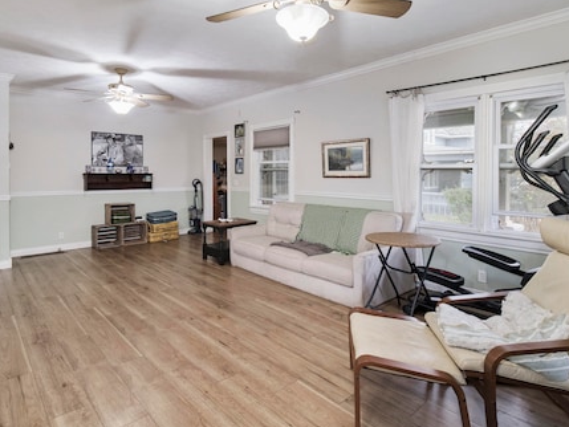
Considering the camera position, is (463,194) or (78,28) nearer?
(78,28)

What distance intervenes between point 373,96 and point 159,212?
442cm

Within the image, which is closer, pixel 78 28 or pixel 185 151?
pixel 78 28

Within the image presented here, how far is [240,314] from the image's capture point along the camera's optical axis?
3261 mm

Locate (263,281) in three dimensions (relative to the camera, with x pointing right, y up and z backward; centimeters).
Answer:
(-27, -80, -422)

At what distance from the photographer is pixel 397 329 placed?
2178 millimetres

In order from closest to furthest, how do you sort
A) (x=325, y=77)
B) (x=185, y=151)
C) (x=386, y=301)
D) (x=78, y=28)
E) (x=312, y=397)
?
(x=312, y=397) → (x=78, y=28) → (x=386, y=301) → (x=325, y=77) → (x=185, y=151)

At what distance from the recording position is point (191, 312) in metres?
3.30

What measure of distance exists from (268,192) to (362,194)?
2043 mm

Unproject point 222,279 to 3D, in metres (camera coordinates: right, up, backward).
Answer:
(-0.78, -0.79, -4.30)

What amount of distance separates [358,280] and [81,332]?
8.04ft

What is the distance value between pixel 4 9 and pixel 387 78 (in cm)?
379

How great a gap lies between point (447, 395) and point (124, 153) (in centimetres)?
612

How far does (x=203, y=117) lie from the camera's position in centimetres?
713

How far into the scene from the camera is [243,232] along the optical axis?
4874mm

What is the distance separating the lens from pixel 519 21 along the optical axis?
10.0 ft

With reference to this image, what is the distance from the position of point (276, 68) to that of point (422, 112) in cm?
183

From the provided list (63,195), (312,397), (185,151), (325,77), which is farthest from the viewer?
(185,151)

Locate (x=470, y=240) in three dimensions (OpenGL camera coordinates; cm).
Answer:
(186, -26, -365)

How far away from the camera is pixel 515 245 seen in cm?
336

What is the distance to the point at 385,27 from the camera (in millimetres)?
3105

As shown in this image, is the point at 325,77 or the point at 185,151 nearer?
the point at 325,77

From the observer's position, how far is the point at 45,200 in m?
5.47
